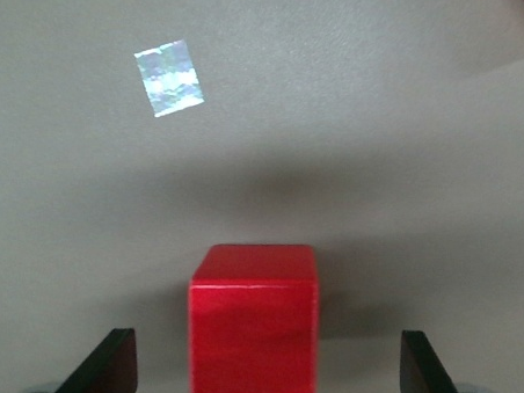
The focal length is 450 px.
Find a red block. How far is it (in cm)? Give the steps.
Location: (252, 292)
Endpoints: (189, 321), (317, 321)
Size in pixels = 317 - 189 = 128 px
True size: about 4.6 cm
Depth = focal length * true size / size in pixels = 450 * 4.6 / 128 = 16.2 cm
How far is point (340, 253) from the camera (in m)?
0.211
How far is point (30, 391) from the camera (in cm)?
21.4
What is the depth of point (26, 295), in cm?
20.7
